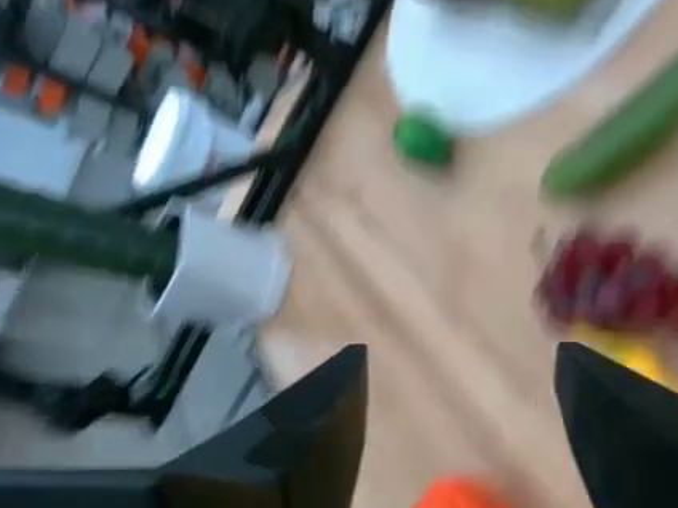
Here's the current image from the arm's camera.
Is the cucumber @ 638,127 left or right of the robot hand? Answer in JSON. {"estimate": "right"}
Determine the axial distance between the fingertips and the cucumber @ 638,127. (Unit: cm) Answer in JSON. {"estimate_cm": 24.2}
